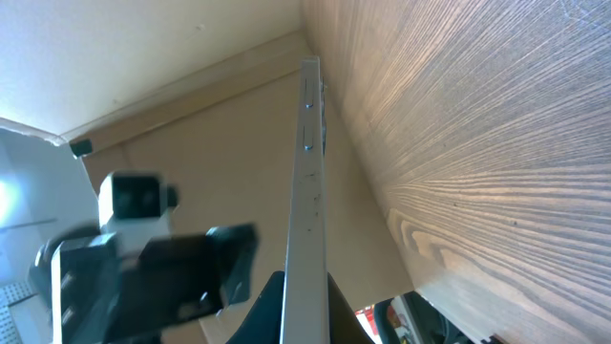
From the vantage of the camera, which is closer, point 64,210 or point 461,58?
point 461,58

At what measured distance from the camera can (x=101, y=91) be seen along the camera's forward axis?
0.774 metres

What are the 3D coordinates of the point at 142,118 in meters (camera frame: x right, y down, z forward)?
(-0.462, -0.154, 0.890)

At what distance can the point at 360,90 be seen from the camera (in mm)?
562

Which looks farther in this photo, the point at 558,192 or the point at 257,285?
the point at 257,285

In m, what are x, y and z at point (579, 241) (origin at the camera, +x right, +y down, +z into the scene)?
(0.188, 0.048, 0.209)

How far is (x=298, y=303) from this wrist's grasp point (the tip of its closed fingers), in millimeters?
30

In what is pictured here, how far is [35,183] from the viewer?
88.81 inches

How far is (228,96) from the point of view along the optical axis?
34.70 inches

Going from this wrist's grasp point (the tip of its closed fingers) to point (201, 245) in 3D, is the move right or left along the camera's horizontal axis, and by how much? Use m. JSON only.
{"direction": "left", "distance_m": 0.081}

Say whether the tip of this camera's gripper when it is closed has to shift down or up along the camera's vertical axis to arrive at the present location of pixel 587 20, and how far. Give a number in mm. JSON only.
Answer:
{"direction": "up", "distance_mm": 108}

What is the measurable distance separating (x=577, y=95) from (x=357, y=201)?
66.1 cm

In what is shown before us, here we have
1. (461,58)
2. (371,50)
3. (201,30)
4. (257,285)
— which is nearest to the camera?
(461,58)

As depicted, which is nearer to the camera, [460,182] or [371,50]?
[460,182]

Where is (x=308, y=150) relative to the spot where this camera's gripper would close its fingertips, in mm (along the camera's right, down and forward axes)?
(2, -42, 8)

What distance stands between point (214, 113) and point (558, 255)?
82.5 cm

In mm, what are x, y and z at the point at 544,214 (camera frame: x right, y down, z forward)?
(182, 33, 231)

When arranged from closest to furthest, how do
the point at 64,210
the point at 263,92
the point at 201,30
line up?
1. the point at 201,30
2. the point at 263,92
3. the point at 64,210

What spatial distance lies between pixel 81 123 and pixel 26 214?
2002mm

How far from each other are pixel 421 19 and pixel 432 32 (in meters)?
0.019

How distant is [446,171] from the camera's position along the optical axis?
1.181 ft

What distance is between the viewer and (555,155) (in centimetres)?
19.9

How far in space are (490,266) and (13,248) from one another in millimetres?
2942

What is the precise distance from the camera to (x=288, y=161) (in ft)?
2.801

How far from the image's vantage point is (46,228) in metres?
2.210

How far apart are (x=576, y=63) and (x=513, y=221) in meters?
0.155

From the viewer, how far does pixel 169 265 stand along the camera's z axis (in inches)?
9.15
